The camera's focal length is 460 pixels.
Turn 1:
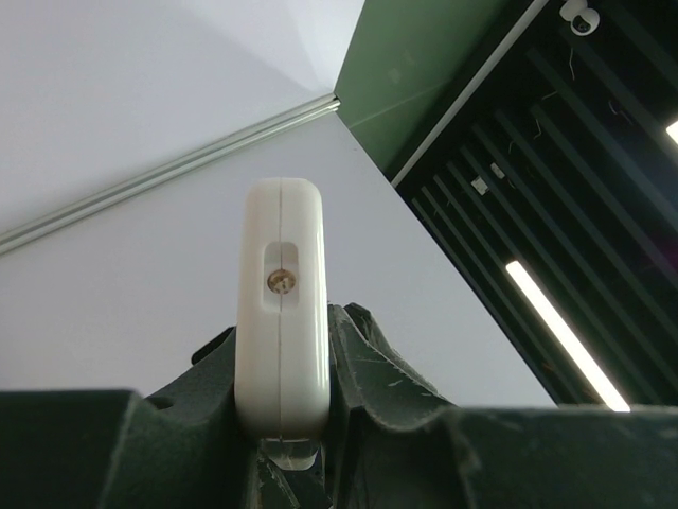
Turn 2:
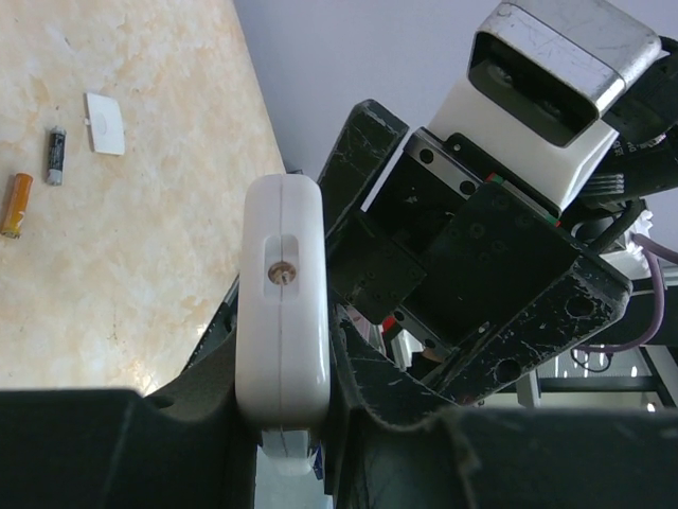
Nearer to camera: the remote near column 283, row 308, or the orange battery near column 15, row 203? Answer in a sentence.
The remote is closer to the camera.
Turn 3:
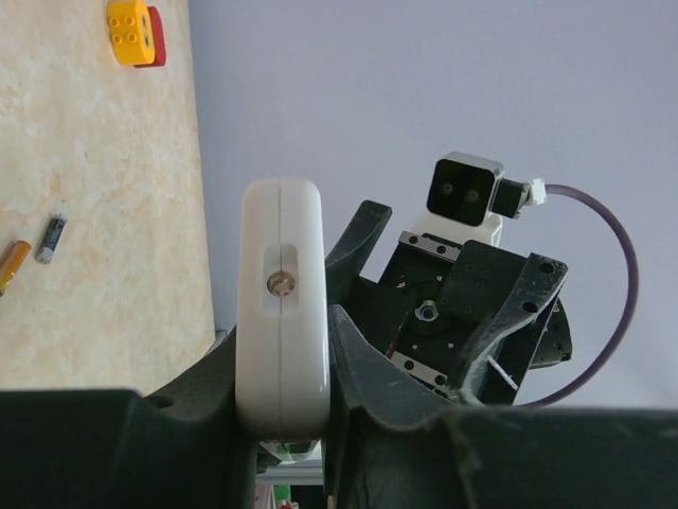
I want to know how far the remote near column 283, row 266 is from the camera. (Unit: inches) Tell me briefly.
Roughly 3.6 in from the viewpoint.
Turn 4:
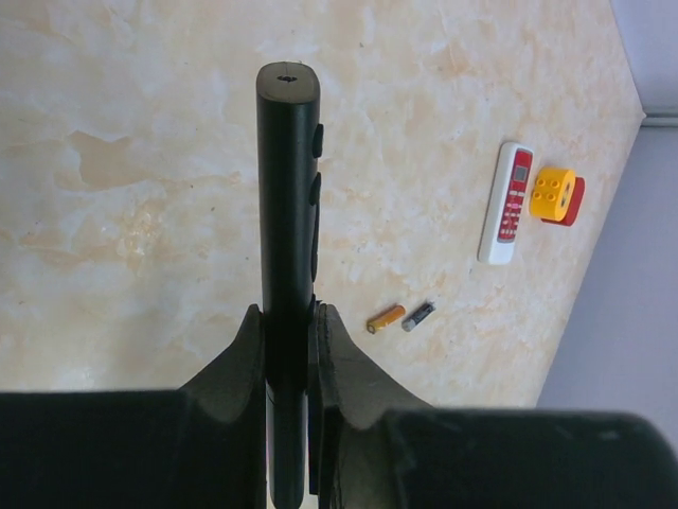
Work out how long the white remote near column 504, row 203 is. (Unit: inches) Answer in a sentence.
It comes to about 5.3 in.
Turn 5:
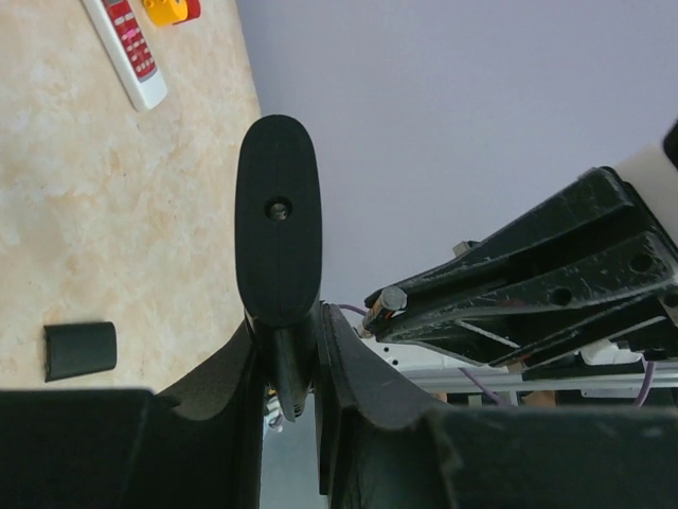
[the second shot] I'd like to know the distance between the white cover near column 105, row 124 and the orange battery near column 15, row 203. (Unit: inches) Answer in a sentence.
That's roughly 4.7 in.
